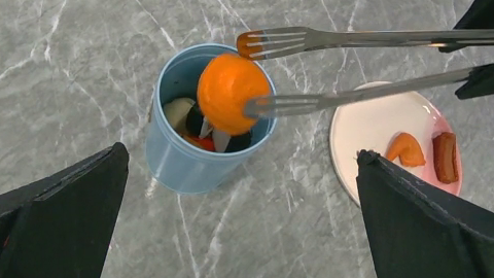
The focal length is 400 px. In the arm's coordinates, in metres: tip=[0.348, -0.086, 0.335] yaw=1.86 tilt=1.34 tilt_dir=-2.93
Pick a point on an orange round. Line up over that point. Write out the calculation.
Orange round: at (233, 92)
Where the gripper would land: (163, 251)
Offset right in the image ≈ 0.024 m
Offset up in the image ≈ 0.094 m
Image right, in the arm's axes = (cos(yaw), sin(yaw)) = (cos(1.86), sin(1.86)) = (-0.285, 0.958)
Image up, in the arm's axes = (-sin(yaw), cos(yaw)) = (-0.958, -0.285)
Move = offset right * image right + offset up * image up = 0.024 * (-0.285, 0.958) + 0.094 * (-0.958, -0.285) = (-0.097, -0.004) m
Target = tip + move = (0.348, -0.086) + (-0.097, -0.004) = (0.251, -0.090) m
Length of the move = sqrt((-0.097)^2 + (-0.004)^2) = 0.097 m
Already lined up (within 0.02 m)? 0.097 >= 0.02, so no
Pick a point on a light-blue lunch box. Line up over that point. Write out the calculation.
Light-blue lunch box: at (199, 159)
Where the gripper would land: (163, 251)
Offset right in the image ≈ 0.011 m
Offset up in the image ≈ 0.060 m
Image right, in the arm's axes = (cos(yaw), sin(yaw)) = (cos(1.86), sin(1.86)) = (-0.285, 0.958)
Image up, in the arm's axes = (-sin(yaw), cos(yaw)) = (-0.958, -0.285)
Move = offset right * image right + offset up * image up = 0.011 * (-0.285, 0.958) + 0.060 * (-0.958, -0.285) = (-0.061, -0.007) m
Target = tip + move = (0.348, -0.086) + (-0.061, -0.007) = (0.287, -0.093) m
Length of the move = sqrt((-0.061)^2 + (-0.007)^2) = 0.061 m
Already lined up (within 0.02 m)? 0.061 >= 0.02, so no
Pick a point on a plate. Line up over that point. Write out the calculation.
Plate: at (361, 138)
Where the gripper would land: (163, 251)
Offset right in the image ≈ 0.248 m
Offset up in the image ≈ 0.157 m
Image right, in the arm's axes = (cos(yaw), sin(yaw)) = (cos(1.86), sin(1.86)) = (-0.285, 0.958)
Image up, in the arm's axes = (-sin(yaw), cos(yaw)) = (-0.958, -0.285)
Move = offset right * image right + offset up * image up = 0.248 * (-0.285, 0.958) + 0.157 * (-0.958, -0.285) = (-0.221, 0.193) m
Target = tip + move = (0.348, -0.086) + (-0.221, 0.193) = (0.127, 0.107) m
Length of the move = sqrt((-0.221)^2 + 0.193^2) = 0.293 m
Already lined up (within 0.02 m)? 0.293 >= 0.02, so no
